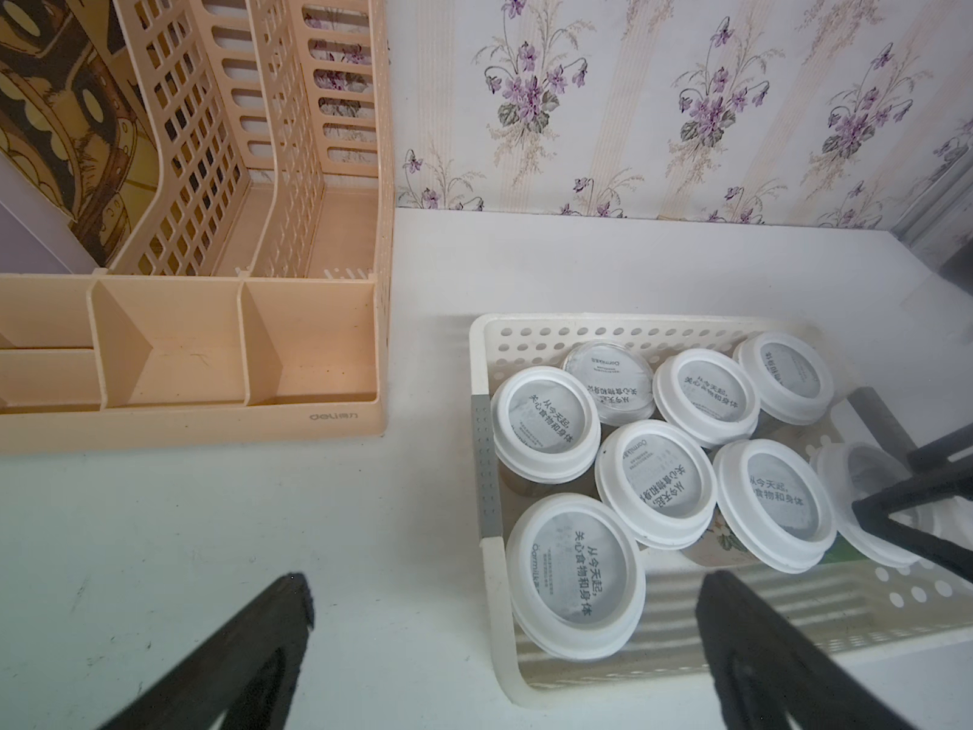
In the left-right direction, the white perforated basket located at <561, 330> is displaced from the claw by 4 cm to the right.
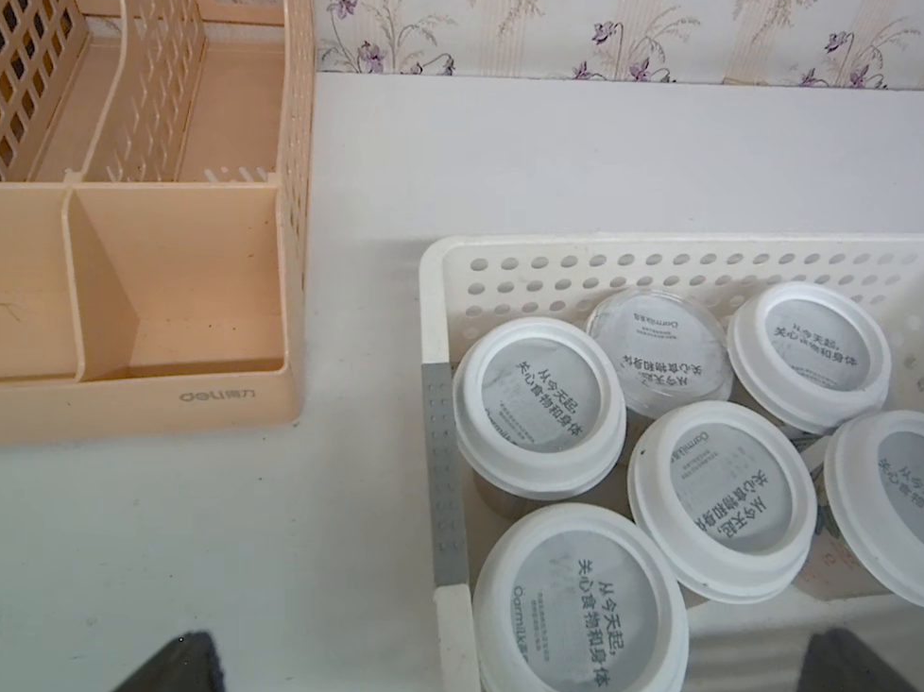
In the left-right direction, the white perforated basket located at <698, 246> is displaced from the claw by 9 cm to the right.
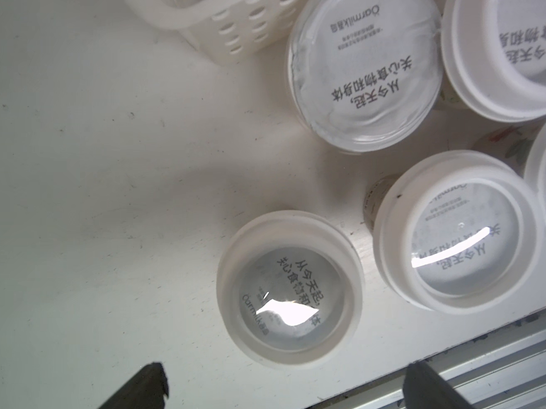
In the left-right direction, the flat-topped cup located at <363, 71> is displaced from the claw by 4 cm to the right.
